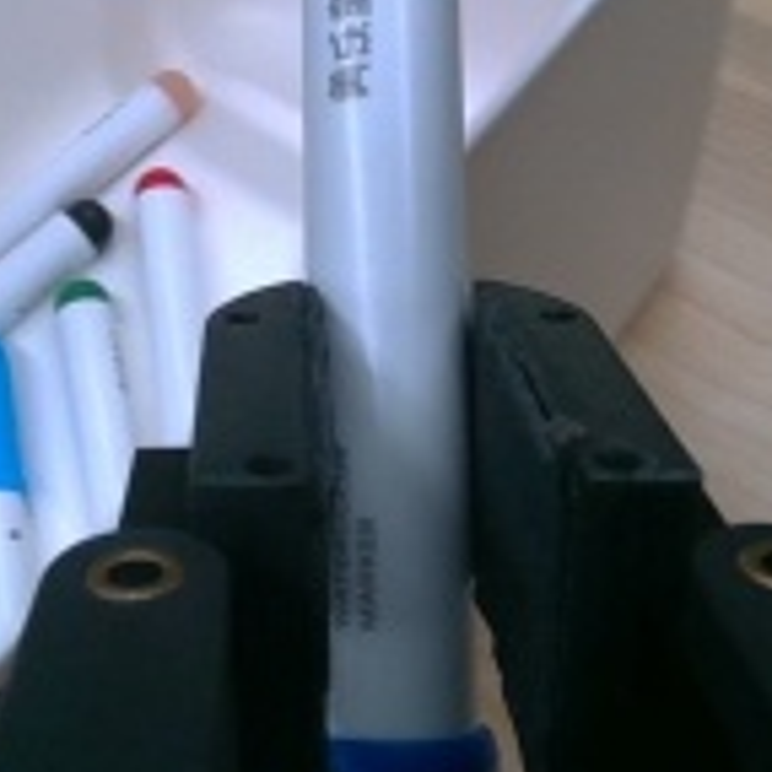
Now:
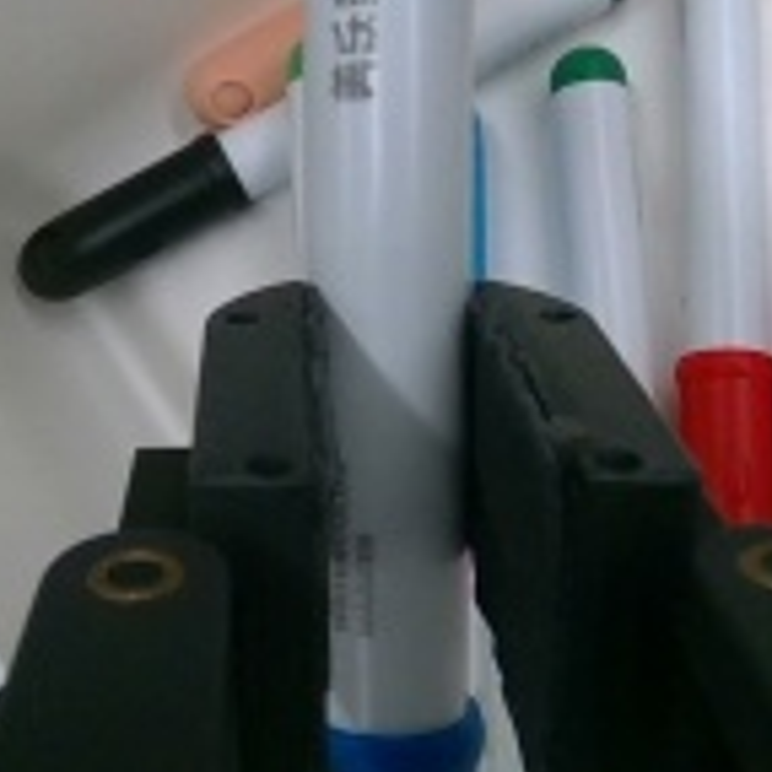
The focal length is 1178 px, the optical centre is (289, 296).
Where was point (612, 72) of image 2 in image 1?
[98, 294]
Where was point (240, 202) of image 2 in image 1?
out of view
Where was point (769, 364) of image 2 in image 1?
hidden
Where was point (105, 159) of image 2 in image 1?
out of view
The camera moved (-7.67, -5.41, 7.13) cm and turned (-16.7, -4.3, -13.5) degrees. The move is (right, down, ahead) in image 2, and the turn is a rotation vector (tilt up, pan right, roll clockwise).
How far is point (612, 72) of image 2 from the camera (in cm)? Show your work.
Match in image 1: (98, 294)
Lens distortion: small
Without the rotation = (98, 294) rotated by (16.7, 4.3, 13.5) degrees = (228, -92)
Parallax in x = 228 - 612 = -384 px
Pixels from centre = 228 - 289 = -61 px
Depth = (focal length * move right - pixels from centre * move ahead) / parallax = (1178 * (-7.67) - (-61) * 7.13) / (-384) = (-9035.26 - (-434.93)) / (-384) = -8600.33 / (-384) = 22.4 cm
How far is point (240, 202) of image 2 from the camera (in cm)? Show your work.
Match in image 1: out of view, so can't triangulate
Depth ~ 22.9 cm
